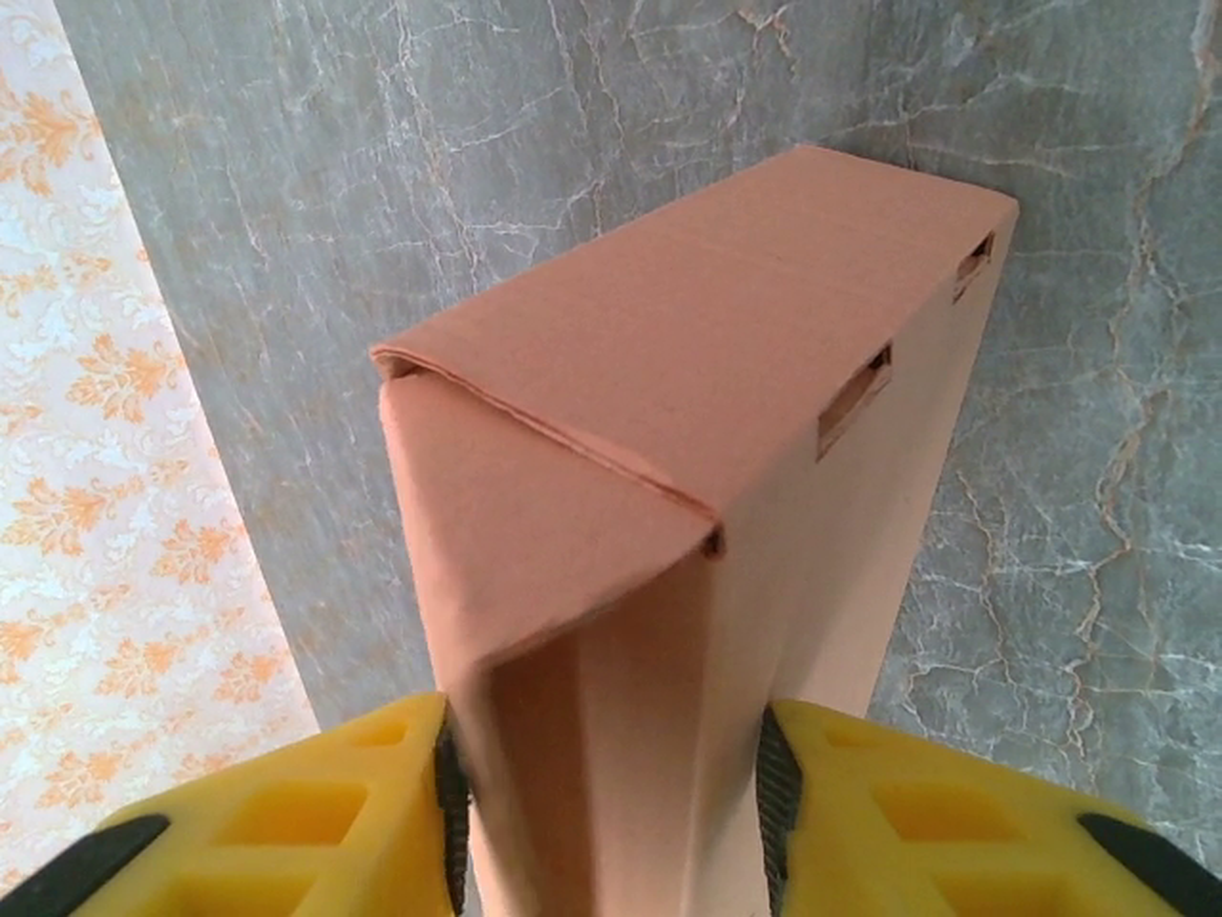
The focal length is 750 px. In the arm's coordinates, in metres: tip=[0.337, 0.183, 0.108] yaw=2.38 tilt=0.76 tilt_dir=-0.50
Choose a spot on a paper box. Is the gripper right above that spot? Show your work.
Paper box: pixel (669, 447)
Going straight down, the gripper lands at: (925, 436)
Gap right in the picture ≈ 0.002 m
Gap up in the picture ≈ 0.042 m
Picture right, in the arm's axes = (cos(yaw), sin(yaw)) = (cos(2.38), sin(2.38)) = (-0.724, 0.690)
Picture up, in the arm's axes = (-sin(yaw), cos(yaw)) = (-0.690, -0.724)
Move = gap right · picture right + gap up · picture up = 0.002 · (-0.724, 0.690) + 0.042 · (-0.690, -0.724) = (-0.030, -0.029) m
Target = tip + move = (0.337, 0.183) + (-0.030, -0.029) = (0.307, 0.154) m
Length of the move = √((-0.030)² + (-0.029)²) = 0.042 m
Lined up (within 0.02 m)? 0.042 ≥ 0.02, so no
